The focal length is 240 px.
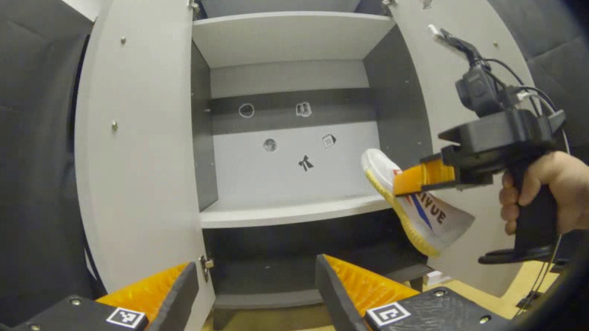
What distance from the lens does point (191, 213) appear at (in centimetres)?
38.0

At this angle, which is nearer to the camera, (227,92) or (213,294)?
(213,294)

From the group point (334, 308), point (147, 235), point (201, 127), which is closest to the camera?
point (334, 308)

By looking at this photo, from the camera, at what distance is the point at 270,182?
2.245 ft

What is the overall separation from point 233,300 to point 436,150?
21.87 inches

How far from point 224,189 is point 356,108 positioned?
494 mm

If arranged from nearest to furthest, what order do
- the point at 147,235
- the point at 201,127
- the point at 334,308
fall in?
the point at 334,308 < the point at 147,235 < the point at 201,127

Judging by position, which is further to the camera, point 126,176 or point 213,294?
point 213,294

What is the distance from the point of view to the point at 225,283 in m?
0.484

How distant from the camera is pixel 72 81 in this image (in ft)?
2.017

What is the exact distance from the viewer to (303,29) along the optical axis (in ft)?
1.652

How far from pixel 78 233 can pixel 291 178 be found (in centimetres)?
83.9

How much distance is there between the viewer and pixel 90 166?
0.440 feet

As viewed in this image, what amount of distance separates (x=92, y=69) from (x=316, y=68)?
66.2cm

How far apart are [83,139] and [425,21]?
591mm

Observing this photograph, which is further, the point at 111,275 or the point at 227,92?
the point at 227,92

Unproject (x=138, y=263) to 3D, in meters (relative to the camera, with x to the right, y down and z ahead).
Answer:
(-0.153, 0.121, 0.186)

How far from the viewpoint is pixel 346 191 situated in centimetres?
72.7

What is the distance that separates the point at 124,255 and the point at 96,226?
5.1 cm

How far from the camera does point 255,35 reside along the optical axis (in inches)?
20.05

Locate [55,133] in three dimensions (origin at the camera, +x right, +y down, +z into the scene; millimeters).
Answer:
(-932, -115, 570)

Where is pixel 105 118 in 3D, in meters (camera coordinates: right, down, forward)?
(-0.163, -0.043, 0.154)

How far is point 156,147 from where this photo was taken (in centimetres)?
26.3
